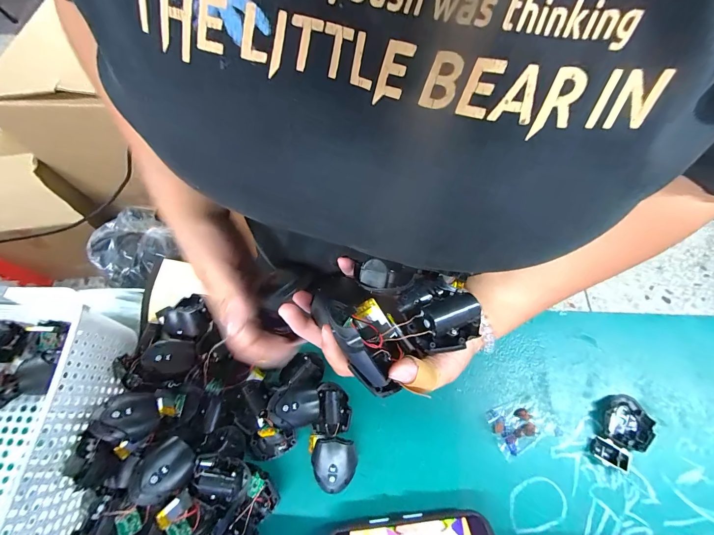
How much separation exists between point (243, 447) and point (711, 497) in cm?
55.1

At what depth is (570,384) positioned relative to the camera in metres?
0.42

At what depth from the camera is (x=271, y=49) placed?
0.12 metres

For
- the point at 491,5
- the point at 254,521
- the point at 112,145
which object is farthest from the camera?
the point at 112,145

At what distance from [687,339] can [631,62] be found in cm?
53.6

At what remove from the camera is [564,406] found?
16.07 inches

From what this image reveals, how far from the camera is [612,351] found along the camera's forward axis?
0.44 metres

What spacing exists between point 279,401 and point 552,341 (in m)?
0.38

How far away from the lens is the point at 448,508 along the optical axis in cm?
35.5

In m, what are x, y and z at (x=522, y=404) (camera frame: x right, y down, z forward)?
(0.215, 0.178, 0.408)

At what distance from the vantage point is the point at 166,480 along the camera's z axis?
12.89 inches

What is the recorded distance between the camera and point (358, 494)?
1.223 feet

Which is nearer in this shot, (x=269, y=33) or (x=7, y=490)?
(x=269, y=33)

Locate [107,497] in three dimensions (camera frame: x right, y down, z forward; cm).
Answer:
(-27.2, 25.1, 34.3)

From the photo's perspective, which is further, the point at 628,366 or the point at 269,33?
the point at 628,366

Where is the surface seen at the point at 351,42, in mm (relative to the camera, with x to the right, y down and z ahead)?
(-2, -81, 114)

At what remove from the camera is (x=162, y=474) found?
32.7 cm

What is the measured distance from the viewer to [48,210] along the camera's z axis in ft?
3.63

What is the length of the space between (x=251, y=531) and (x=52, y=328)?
0.37 meters

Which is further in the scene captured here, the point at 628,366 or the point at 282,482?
the point at 628,366

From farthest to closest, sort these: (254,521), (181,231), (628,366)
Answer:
(628,366)
(254,521)
(181,231)

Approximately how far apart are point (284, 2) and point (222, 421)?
42.2 centimetres

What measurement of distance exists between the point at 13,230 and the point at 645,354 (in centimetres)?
164.7
